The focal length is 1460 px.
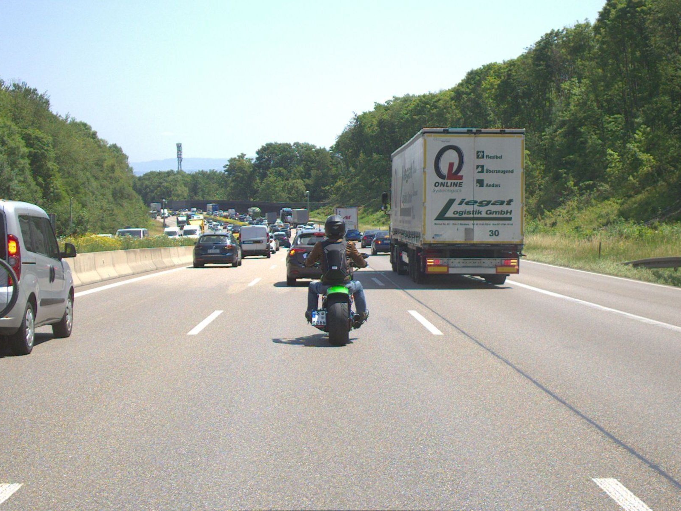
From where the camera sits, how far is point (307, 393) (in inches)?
514

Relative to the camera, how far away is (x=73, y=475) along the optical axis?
883 cm

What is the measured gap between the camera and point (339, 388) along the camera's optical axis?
44.4ft

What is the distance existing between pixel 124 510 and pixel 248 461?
1.71 meters

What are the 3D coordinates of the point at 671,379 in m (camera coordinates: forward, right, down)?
(14.58, 3.31, 1.23)

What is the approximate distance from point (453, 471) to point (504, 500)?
0.92 metres

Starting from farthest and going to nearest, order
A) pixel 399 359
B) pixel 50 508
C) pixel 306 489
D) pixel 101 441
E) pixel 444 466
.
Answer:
1. pixel 399 359
2. pixel 101 441
3. pixel 444 466
4. pixel 306 489
5. pixel 50 508

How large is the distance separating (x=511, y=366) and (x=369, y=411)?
421cm

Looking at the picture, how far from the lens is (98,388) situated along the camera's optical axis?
44.0ft

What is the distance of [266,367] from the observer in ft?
50.9

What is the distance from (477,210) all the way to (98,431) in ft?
85.1

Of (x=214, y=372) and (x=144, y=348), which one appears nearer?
(x=214, y=372)

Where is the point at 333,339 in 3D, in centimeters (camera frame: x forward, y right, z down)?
(1767, -9, 100)

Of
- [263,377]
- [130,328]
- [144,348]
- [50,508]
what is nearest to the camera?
[50,508]

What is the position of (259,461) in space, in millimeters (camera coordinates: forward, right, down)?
(9332, -520, 1308)

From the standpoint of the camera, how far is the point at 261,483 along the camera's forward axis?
27.8ft

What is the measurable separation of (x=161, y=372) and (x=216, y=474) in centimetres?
605

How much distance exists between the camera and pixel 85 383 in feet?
45.6

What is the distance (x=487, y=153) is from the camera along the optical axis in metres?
35.8

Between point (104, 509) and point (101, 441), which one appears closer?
point (104, 509)

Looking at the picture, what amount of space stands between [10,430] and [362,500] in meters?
3.75

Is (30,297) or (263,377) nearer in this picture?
(263,377)

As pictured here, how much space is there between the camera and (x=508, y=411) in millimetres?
11900
